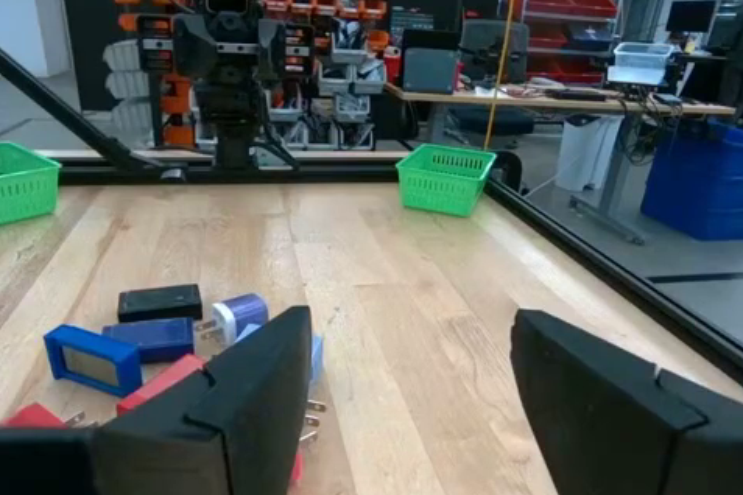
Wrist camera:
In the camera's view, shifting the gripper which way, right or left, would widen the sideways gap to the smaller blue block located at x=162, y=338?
right

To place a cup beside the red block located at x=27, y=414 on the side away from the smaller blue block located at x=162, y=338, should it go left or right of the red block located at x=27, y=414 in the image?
left

